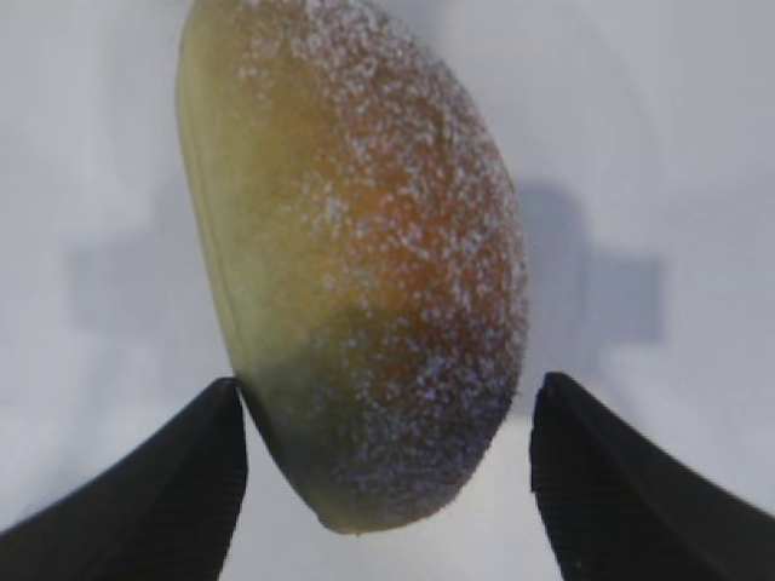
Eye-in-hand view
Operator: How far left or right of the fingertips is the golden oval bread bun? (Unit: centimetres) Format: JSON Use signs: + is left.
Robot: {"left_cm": 0.4}
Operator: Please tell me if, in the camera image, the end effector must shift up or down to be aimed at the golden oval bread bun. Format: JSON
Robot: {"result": "up"}
